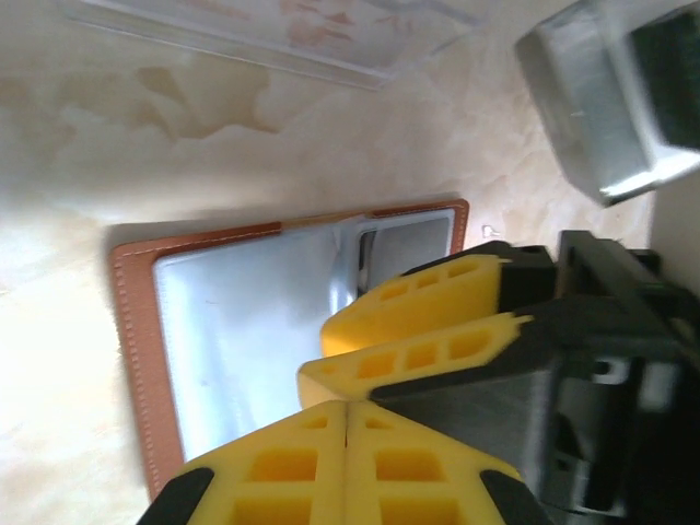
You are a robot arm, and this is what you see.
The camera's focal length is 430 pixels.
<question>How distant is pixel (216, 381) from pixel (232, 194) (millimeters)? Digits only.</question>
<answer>72</answer>
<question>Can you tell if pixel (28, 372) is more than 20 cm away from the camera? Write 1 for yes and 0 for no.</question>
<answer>0</answer>
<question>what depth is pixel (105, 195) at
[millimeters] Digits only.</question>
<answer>125</answer>
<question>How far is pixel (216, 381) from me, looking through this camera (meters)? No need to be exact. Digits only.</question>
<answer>0.17</answer>
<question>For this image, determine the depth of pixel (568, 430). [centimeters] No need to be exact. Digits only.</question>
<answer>9</answer>
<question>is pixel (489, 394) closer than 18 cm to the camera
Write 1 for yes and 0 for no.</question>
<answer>1</answer>
